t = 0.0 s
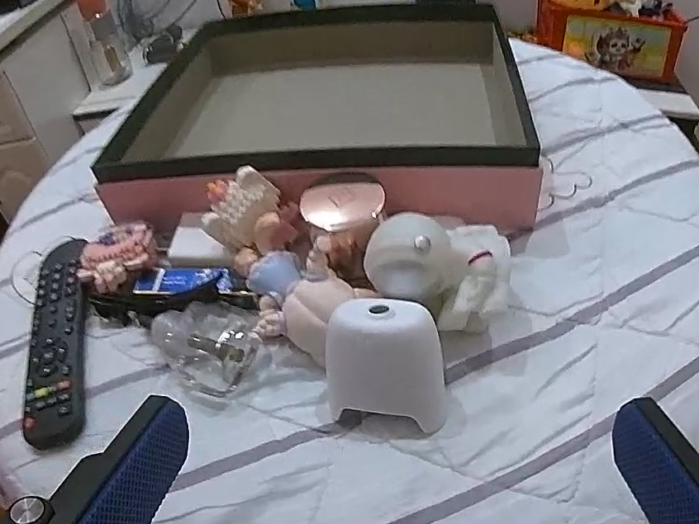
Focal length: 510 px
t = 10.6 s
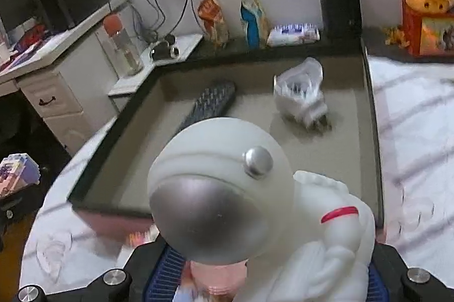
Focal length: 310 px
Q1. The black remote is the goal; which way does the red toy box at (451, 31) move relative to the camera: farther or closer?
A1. closer

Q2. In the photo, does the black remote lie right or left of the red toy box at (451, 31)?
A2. left

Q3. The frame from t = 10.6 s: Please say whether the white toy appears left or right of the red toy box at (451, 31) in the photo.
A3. left

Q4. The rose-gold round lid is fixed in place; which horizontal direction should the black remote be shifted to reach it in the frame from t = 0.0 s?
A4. right

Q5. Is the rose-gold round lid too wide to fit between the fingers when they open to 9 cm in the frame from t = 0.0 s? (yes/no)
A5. no

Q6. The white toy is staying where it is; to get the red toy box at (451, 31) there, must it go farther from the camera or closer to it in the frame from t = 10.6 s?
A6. closer

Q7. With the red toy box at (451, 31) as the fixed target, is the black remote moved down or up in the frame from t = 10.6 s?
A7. up

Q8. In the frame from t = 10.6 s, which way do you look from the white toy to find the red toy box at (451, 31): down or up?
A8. up

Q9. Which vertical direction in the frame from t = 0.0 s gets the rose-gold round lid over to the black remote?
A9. down

